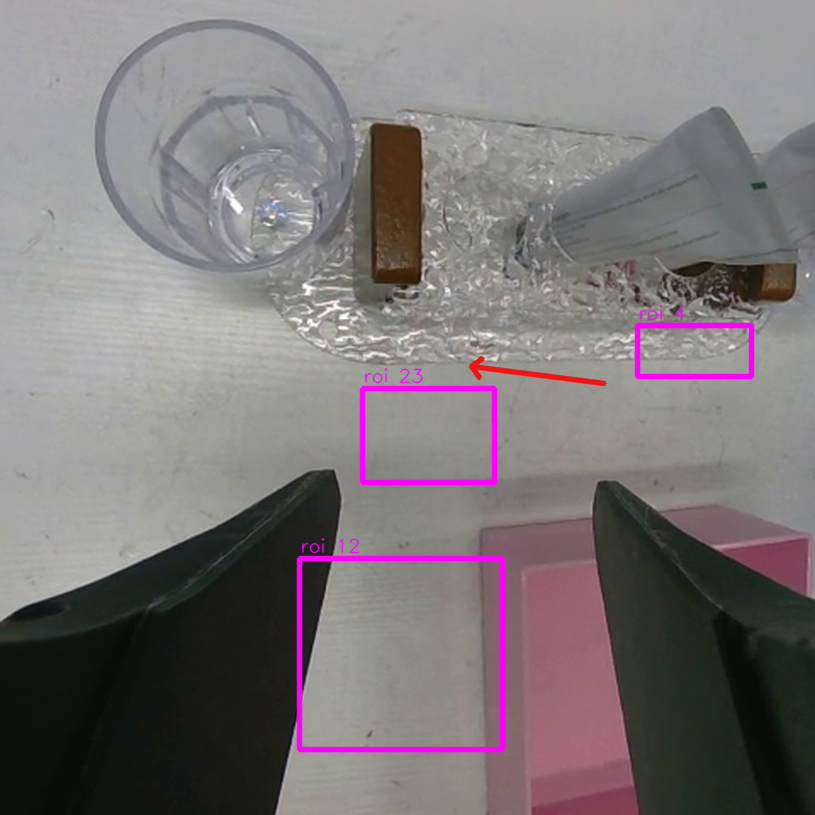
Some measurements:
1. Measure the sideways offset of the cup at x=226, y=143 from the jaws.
4.5 inches to the left
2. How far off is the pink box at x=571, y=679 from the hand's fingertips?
roughly 10.2 inches
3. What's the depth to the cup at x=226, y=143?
roughly 11.7 inches
